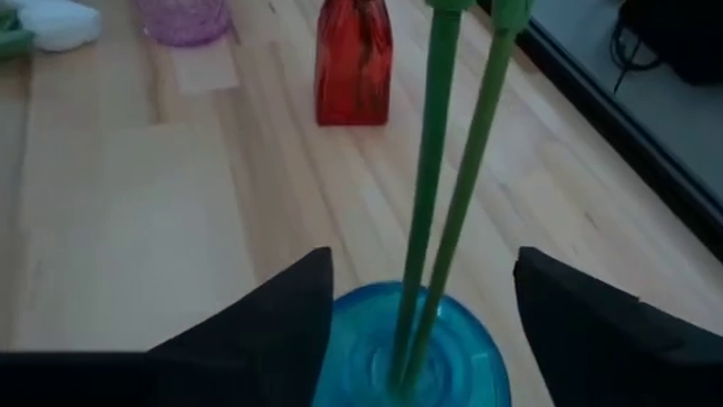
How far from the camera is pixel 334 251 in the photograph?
0.780 ft

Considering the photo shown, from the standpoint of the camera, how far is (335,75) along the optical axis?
0.27 m

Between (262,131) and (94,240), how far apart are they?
115 mm

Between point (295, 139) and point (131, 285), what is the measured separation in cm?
12.9

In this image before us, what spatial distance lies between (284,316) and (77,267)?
201 millimetres

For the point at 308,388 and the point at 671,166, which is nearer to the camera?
the point at 308,388

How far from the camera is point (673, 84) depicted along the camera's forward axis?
179.0cm

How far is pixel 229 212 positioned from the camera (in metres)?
0.25

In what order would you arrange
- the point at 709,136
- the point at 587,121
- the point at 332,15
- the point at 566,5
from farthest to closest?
the point at 566,5
the point at 709,136
the point at 587,121
the point at 332,15

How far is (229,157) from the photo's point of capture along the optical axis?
0.27 metres

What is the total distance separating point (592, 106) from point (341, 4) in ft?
0.70

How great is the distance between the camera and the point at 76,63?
31.4 cm

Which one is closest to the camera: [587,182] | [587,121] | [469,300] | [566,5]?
[469,300]

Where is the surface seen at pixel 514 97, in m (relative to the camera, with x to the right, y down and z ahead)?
(0.124, -0.086, 0.335)

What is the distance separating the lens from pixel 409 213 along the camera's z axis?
25.7 cm

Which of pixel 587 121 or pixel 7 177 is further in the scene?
pixel 587 121

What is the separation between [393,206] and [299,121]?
0.09 m

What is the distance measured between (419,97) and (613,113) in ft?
0.49

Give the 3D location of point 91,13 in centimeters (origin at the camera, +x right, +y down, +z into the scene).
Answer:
(-19.8, -14.0, 31.8)

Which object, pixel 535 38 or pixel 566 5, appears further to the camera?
pixel 566 5

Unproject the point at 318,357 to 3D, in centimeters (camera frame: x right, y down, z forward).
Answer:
(-0.9, 3.3, 9.2)

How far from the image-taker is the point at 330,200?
25.8 centimetres

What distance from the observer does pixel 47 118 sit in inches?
11.02
